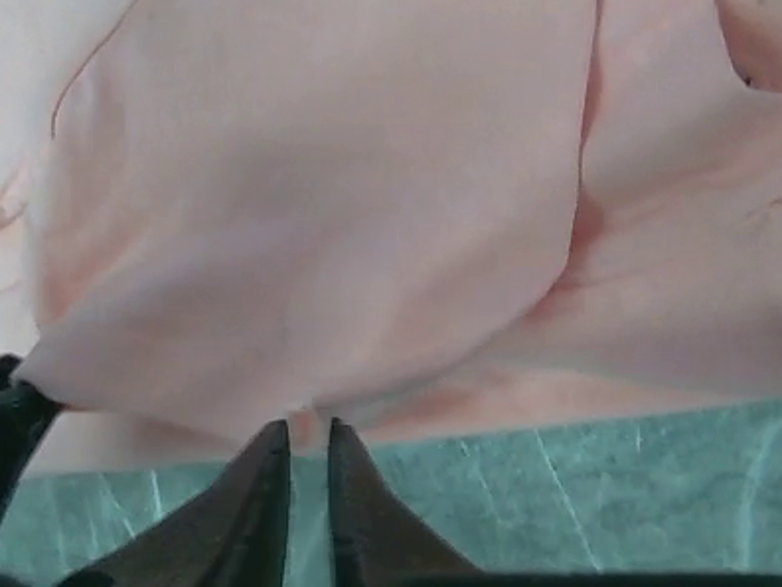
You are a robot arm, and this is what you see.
gripper axis vs the pink cloth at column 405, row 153: inside 1 centimeter? Reply YES or NO.
NO.

Would the hand remain short of the pink cloth following a 10 centimeters forward move along its axis? Reply YES or NO.
NO.

